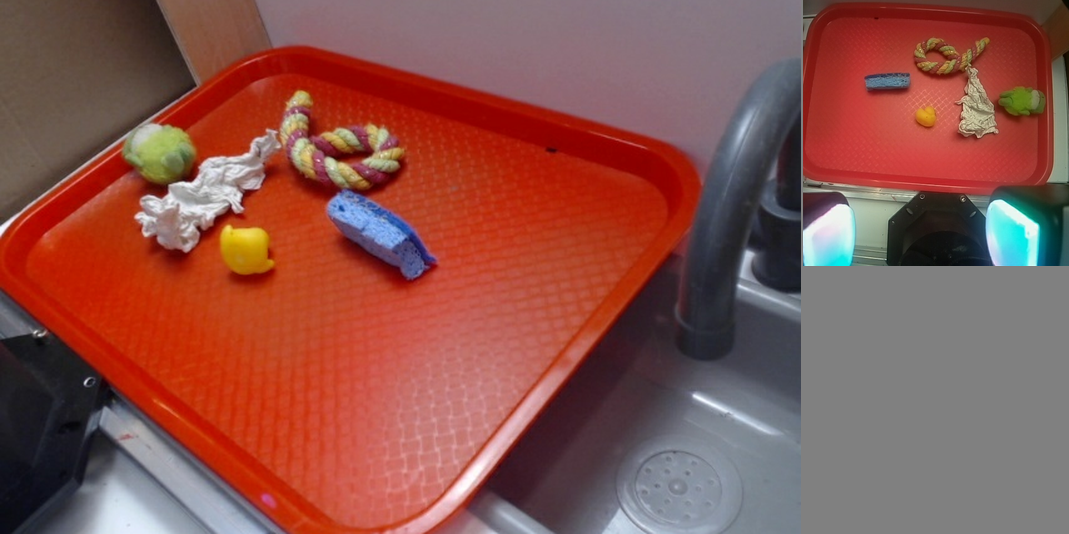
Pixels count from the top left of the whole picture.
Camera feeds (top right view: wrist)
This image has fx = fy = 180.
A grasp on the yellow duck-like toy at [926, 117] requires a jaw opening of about 32 mm.
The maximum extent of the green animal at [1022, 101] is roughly 72 mm.
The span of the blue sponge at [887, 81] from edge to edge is 25 mm.
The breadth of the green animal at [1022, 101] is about 44 mm.
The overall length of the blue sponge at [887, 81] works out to 70 mm.
